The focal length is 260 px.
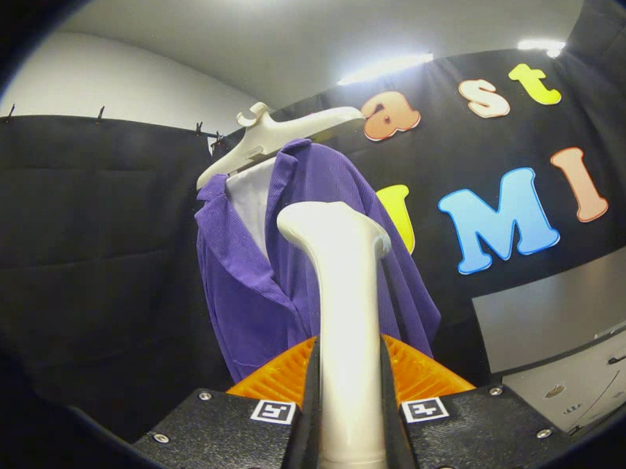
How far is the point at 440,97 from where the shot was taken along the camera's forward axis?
791mm

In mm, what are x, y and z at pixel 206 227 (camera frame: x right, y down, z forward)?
(-178, -12, 406)

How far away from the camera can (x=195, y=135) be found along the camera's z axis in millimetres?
1255

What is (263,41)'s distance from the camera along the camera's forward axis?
179.0 cm

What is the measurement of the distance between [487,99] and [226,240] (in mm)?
1032

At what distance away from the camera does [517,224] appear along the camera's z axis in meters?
0.631

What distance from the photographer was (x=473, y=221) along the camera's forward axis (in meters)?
0.712

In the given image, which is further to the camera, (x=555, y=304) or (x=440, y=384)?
(x=555, y=304)

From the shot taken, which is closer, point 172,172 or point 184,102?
point 172,172

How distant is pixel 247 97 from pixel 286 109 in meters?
2.022

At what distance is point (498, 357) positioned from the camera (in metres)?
0.260

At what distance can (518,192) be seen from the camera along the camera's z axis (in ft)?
2.077

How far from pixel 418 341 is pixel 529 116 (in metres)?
0.968

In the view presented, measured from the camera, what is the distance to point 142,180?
905mm

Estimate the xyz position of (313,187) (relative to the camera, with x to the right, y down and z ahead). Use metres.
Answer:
(0.000, -0.076, 0.362)

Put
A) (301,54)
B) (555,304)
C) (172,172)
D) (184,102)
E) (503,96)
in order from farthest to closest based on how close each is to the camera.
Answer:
(301,54)
(184,102)
(172,172)
(503,96)
(555,304)

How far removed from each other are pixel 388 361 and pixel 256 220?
1.161 feet

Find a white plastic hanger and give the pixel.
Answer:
(272, 138)
